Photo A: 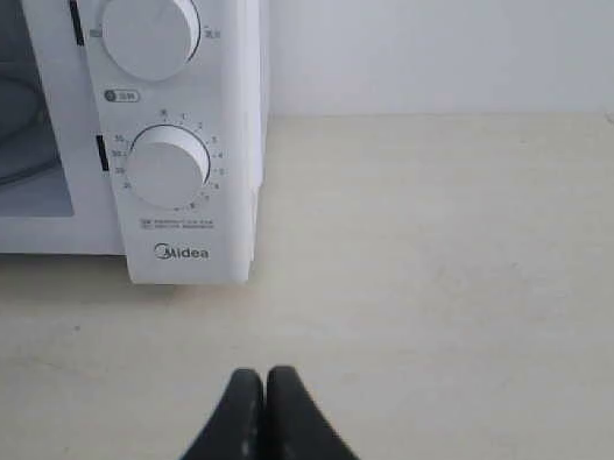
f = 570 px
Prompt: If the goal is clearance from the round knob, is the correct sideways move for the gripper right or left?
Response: right

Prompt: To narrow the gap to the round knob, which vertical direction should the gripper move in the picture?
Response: up

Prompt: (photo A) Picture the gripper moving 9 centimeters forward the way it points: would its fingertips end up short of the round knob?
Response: yes

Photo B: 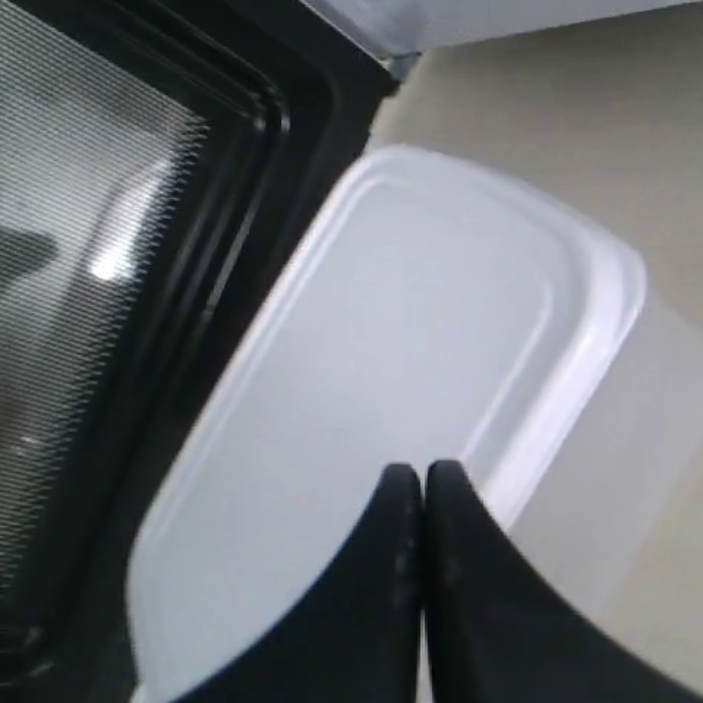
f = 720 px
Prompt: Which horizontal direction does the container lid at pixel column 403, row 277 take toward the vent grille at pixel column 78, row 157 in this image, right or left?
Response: left

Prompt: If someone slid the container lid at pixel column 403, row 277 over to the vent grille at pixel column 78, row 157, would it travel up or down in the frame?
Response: up

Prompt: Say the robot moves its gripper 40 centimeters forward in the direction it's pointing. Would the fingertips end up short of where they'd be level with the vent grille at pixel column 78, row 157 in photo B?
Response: no

